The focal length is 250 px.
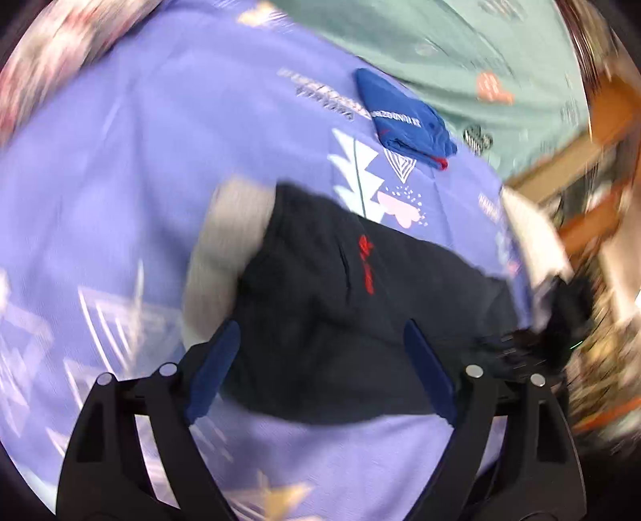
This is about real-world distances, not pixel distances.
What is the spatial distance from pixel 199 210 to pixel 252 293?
0.085m

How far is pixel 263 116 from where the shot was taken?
0.823 feet

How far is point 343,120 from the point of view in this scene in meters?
0.326

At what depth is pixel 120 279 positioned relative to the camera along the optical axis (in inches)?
4.92

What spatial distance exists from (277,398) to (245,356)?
0.035m

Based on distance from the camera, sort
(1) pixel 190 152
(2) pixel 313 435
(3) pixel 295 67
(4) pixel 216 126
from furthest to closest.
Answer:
(3) pixel 295 67, (4) pixel 216 126, (1) pixel 190 152, (2) pixel 313 435

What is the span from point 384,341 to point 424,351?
0.362ft

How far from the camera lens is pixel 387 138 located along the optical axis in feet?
1.154

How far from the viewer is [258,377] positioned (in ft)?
0.459

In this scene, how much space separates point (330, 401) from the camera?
6.07 inches

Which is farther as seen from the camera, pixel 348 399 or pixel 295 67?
pixel 295 67

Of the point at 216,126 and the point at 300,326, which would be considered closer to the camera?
the point at 300,326

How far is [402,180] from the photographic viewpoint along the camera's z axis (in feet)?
1.235

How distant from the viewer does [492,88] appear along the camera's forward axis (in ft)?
1.498

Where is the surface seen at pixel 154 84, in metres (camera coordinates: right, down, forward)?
(-0.191, -0.195, 0.182)

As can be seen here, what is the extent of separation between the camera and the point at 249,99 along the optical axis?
246mm

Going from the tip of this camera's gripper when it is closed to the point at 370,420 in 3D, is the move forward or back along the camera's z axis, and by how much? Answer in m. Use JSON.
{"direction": "forward", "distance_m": 0.040}

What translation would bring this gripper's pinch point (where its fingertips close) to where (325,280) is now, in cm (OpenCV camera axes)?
(0.4, -1.7, 4.0)

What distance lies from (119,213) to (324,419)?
214 mm

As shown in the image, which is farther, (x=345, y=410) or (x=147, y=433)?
(x=345, y=410)

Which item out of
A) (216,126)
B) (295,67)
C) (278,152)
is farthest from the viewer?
(295,67)

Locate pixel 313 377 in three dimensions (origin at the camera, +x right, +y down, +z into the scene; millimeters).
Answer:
(-5, 84, 154)

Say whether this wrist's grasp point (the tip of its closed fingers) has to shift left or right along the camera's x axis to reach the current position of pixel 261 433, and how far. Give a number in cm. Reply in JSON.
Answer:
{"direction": "left", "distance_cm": 3.9}

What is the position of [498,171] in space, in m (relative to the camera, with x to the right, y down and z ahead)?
(0.743, -0.349, 0.791)

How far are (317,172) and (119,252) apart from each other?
0.216 meters

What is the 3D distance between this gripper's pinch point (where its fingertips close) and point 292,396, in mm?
64

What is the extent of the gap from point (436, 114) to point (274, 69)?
0.372 meters
